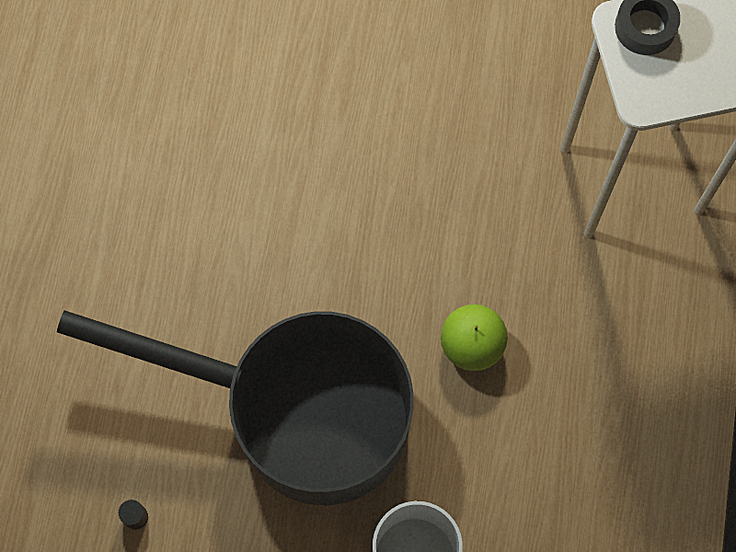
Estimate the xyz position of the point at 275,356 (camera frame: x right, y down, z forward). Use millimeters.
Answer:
(-91, 79, 1473)

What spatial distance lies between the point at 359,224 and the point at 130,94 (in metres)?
0.281

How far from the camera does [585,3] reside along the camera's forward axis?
5.250ft

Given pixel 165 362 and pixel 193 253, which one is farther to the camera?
pixel 193 253

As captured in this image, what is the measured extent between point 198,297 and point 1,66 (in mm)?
335

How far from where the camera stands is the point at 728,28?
1.260 metres

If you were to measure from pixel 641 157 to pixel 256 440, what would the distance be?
1.612 feet

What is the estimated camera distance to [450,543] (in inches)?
56.09

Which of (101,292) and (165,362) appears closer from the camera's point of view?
(165,362)

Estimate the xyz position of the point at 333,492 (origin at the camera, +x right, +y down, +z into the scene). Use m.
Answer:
(-0.031, 0.197, 1.359)

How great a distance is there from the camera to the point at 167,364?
137.8 centimetres

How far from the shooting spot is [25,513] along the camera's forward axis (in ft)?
4.721

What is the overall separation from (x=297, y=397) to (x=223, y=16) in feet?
1.399

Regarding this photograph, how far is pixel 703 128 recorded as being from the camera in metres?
1.556

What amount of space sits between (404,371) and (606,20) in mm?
369

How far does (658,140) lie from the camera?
1552mm

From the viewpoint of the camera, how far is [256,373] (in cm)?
146.1

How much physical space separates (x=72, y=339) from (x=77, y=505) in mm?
166

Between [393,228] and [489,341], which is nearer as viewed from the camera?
[489,341]

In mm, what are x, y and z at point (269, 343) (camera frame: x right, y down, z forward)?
(-94, 64, 1424)

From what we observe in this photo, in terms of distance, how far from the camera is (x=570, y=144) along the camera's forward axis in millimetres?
1531
